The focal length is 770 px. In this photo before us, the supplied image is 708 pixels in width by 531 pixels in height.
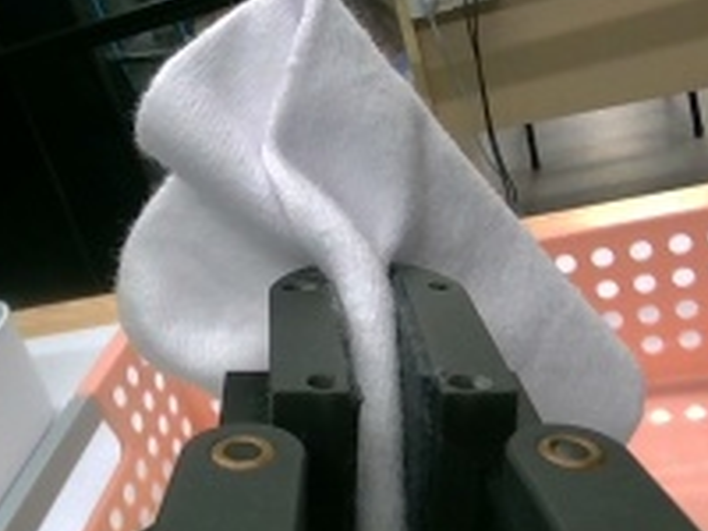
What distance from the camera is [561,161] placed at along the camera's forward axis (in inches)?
87.53

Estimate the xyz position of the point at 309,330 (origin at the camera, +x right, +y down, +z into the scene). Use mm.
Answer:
(-5, 8, 89)

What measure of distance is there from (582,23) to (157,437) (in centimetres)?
132.8

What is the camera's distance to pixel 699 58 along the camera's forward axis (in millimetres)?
1463

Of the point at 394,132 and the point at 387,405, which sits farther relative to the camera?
the point at 394,132

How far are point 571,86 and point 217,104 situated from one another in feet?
4.964

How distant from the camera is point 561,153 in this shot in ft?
7.446

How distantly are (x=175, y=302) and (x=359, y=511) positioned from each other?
0.186 feet

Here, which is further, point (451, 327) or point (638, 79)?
point (638, 79)

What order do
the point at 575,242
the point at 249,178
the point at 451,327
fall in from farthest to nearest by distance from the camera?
the point at 575,242, the point at 249,178, the point at 451,327

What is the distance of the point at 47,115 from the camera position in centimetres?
145.4

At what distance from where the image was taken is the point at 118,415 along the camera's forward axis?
33.7 cm

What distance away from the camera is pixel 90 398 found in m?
0.322

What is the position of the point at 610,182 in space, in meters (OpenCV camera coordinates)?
(0.654, -0.211, 2.032)

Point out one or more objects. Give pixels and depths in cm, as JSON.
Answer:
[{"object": "white sock", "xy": [330, 200], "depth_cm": 11.3}]

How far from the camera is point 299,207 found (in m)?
0.106

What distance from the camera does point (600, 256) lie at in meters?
0.329

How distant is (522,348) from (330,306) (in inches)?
1.91
